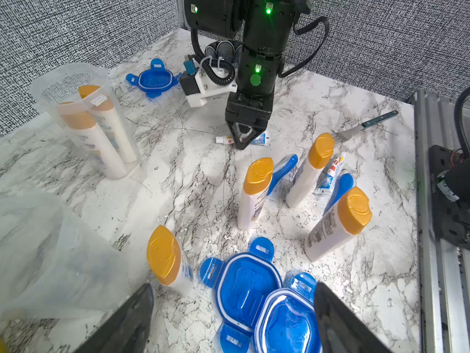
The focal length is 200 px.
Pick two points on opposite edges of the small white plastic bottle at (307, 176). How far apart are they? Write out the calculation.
True span: about 11.7 cm
Edge pixels: (291, 207), (330, 134)
Span in the image = sqrt((330 - 291)^2 + (207 - 134)^2) = 83 px
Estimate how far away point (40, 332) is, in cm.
21.1
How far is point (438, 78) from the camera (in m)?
0.486
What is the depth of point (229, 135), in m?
0.378
